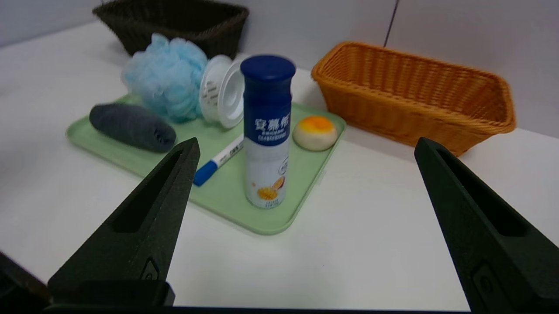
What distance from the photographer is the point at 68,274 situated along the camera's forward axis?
65 mm

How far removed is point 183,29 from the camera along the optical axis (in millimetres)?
712

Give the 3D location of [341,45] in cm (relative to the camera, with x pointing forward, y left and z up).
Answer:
(53.2, -11.2, 21.7)

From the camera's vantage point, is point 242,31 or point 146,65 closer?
point 146,65

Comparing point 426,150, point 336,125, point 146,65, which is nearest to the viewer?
point 426,150

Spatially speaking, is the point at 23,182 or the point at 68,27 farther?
the point at 68,27

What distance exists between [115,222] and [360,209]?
0.32 meters

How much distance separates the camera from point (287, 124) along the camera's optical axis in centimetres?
27.2

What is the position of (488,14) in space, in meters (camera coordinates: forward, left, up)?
(0.445, -0.327, 0.232)

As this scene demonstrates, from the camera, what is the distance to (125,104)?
0.39 metres

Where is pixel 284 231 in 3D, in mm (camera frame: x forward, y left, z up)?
(330, -4, -82)

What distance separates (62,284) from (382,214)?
0.35m

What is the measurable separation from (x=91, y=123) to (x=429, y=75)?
1.857ft

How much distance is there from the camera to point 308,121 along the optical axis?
1.446 ft

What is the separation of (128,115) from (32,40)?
1.791 ft

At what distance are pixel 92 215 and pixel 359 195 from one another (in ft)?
1.07

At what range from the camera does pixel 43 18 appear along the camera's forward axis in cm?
70.6

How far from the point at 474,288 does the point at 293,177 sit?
0.31 metres

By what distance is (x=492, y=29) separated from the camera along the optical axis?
1.495 ft

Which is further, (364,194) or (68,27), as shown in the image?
(68,27)

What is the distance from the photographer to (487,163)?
0.45 meters

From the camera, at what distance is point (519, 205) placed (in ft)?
1.27

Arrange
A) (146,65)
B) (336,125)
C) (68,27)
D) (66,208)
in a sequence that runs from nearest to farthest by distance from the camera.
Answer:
1. (66,208)
2. (146,65)
3. (336,125)
4. (68,27)
